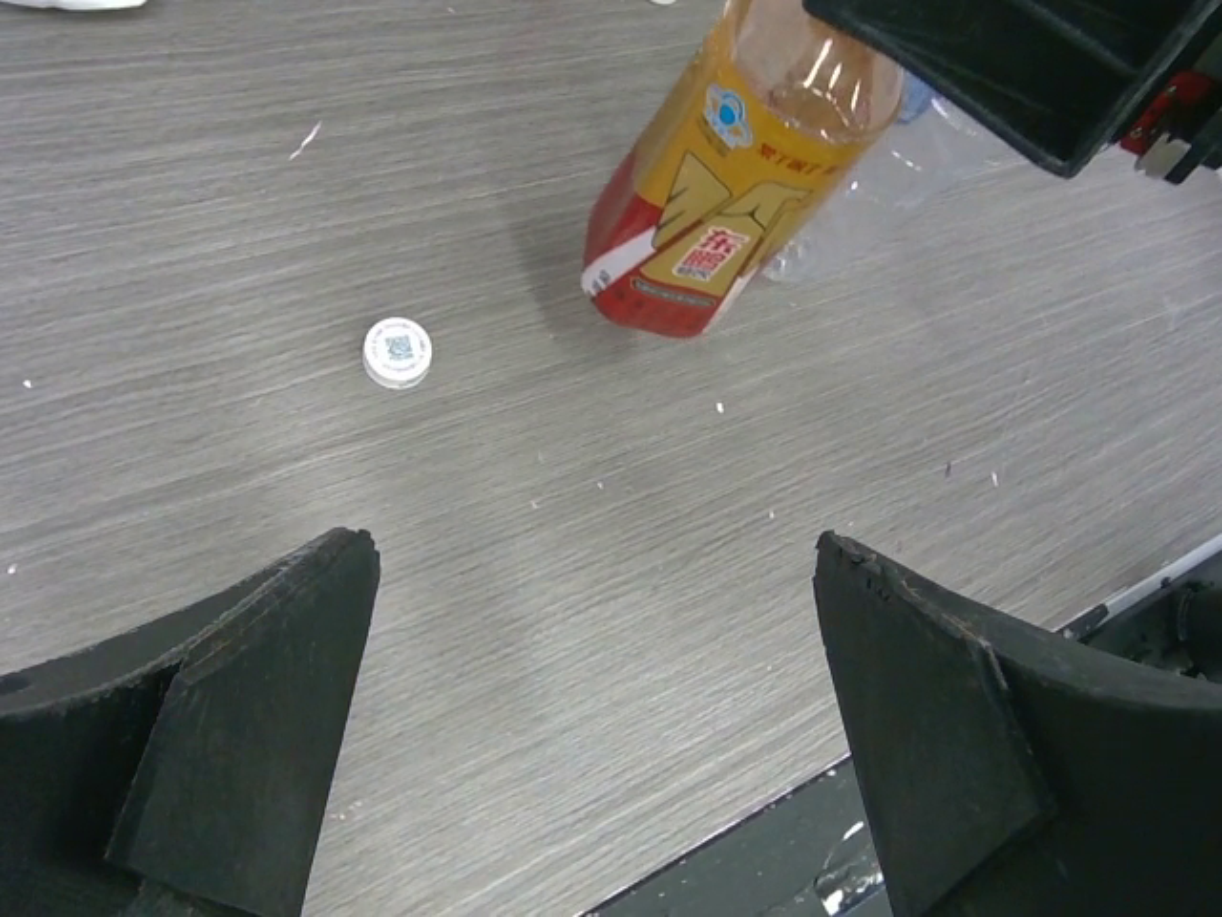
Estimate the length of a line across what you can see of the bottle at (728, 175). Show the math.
True size: about 6.1 cm
Edges: (651, 123), (801, 224)
Size in the image = sqrt((801 - 651)^2 + (224 - 123)^2) = 181 px
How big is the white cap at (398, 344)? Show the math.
True size: about 3.2 cm
Edges: (398, 318), (398, 388)
Size in the image = 388 - 318 = 70 px
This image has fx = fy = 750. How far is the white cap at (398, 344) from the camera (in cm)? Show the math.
Distance = focal length * true size / size in the image = 750 * 3.2 / 70 = 34.3 cm
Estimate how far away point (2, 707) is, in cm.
6.9
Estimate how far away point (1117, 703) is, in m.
0.07
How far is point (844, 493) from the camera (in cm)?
40.8
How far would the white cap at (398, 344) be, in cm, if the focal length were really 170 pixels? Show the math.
Distance = focal length * true size / size in the image = 170 * 3.2 / 70 = 7.8 cm
